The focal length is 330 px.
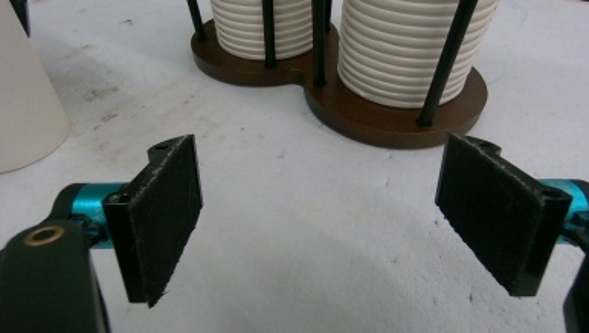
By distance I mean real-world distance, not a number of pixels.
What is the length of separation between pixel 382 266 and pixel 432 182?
5.2cm

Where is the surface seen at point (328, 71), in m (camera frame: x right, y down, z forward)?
(0.021, -0.059, 0.205)

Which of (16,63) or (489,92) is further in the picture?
(489,92)

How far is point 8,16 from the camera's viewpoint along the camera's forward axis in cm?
14.7

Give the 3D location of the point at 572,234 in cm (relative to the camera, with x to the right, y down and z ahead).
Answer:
(6.1, 1.5, 7.2)

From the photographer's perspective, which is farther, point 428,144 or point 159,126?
point 159,126

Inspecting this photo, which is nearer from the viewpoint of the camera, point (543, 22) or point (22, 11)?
point (22, 11)

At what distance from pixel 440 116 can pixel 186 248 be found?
0.457 ft

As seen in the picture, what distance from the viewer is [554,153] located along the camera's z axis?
0.168 meters

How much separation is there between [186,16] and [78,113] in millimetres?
147

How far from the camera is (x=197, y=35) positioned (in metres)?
0.237

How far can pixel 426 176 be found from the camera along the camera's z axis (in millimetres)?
158

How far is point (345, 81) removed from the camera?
0.191m

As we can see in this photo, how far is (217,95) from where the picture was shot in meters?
0.210

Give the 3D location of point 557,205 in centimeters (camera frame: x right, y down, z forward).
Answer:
(5.3, 0.8, 6.7)

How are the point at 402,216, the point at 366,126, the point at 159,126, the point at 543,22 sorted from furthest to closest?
the point at 543,22 > the point at 159,126 > the point at 366,126 > the point at 402,216

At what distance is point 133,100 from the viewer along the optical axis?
210 mm

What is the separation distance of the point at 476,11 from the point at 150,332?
0.184 meters

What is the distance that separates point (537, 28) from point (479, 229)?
26.2cm

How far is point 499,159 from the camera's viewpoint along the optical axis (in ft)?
0.277

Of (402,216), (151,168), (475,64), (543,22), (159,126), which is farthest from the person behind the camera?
(543,22)

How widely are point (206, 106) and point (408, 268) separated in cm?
14.5

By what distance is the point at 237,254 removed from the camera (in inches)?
5.22
